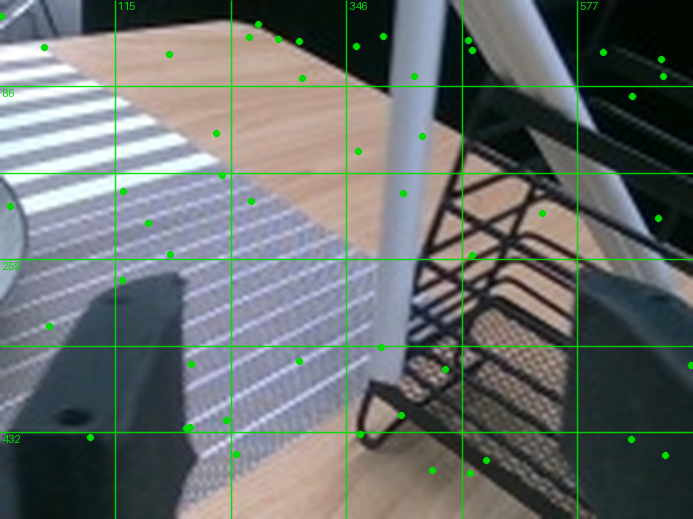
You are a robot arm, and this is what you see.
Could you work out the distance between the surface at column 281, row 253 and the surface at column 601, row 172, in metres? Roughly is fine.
0.18m

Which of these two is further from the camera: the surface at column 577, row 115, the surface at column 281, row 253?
the surface at column 281, row 253

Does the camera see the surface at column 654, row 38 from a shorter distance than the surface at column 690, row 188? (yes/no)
no

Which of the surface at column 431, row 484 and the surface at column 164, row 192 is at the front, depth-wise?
the surface at column 431, row 484

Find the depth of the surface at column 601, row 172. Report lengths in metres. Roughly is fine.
0.22m

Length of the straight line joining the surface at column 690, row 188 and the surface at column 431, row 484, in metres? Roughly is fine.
0.13m

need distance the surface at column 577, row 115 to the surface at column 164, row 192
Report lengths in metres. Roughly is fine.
0.23m

